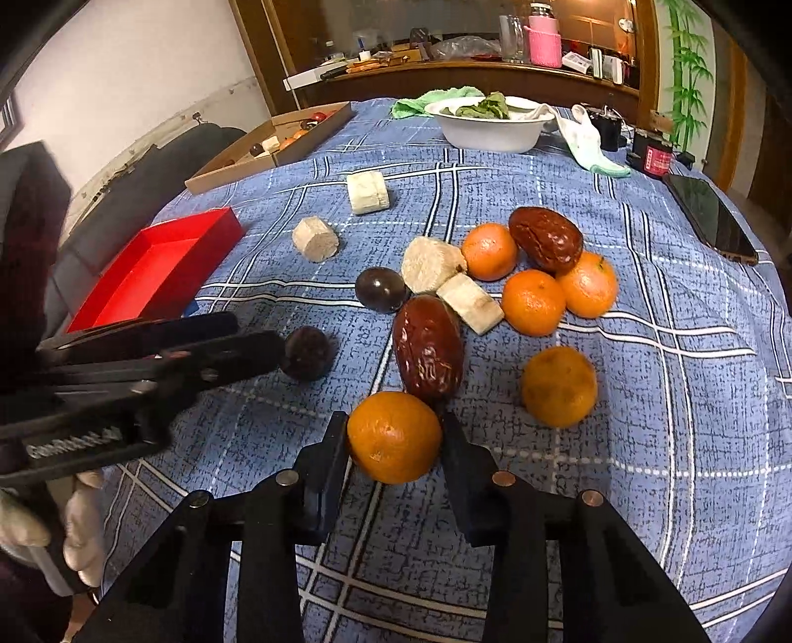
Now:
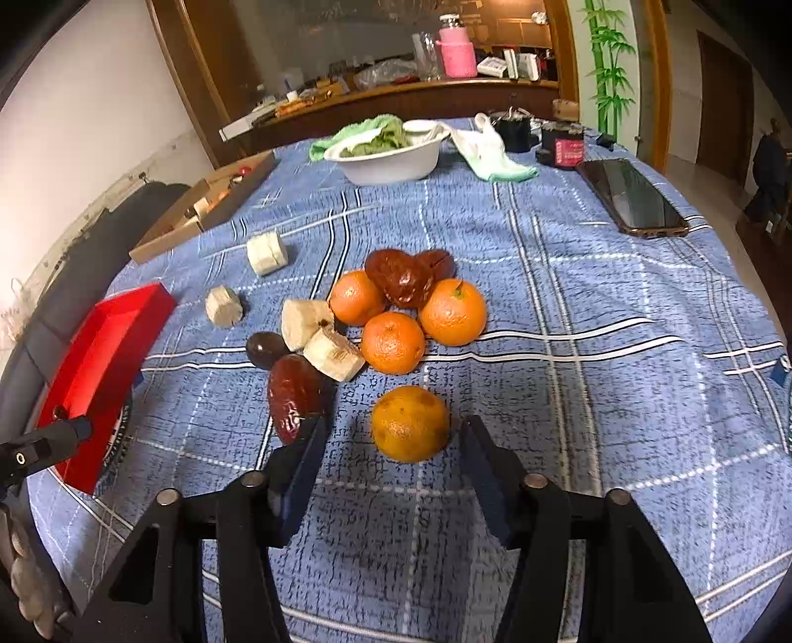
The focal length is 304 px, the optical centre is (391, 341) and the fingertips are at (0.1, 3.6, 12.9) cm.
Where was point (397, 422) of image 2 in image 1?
[563, 382]
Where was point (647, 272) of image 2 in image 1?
[730, 289]
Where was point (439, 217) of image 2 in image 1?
[557, 193]
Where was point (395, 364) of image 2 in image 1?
[542, 323]
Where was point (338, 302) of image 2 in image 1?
[475, 251]
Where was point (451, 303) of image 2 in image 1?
[595, 275]
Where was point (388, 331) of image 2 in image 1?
[540, 288]
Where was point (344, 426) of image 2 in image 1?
[478, 382]
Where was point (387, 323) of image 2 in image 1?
[539, 281]
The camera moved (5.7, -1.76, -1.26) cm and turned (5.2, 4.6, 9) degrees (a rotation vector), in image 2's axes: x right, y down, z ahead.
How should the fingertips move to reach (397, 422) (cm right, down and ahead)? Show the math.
In image 1: (563, 382)
Lens distortion: too large to triangulate
Estimated depth: about 11.7 cm
Right of the camera = (x - centre x) * depth / focal length = (397 - 391) * 11.7 / 304 = 0.2 cm
Down from the camera = (y - centre y) * depth / focal length = (422 - 341) * 11.7 / 304 = 3.1 cm
Offset = (right, down, depth) - fingertips = (0.2, 3.1, 11.7) - (0.1, 3.6, 12.9) = (0.1, -0.5, -1.2) cm
Would closing now pinch that exact spot? yes
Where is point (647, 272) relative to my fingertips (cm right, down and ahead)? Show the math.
In image 1: (730, 289)
Lens distortion: too large to triangulate
Estimated depth: about 14.5 cm
Right of the camera: about 17.1 cm
Down from the camera: about -4.6 cm
Offset = (right, down, depth) - fingertips = (17.1, -4.6, 14.5) - (0.1, 3.6, 12.9) = (17.0, -8.2, 1.6) cm
Would closing now pinch that exact spot? no
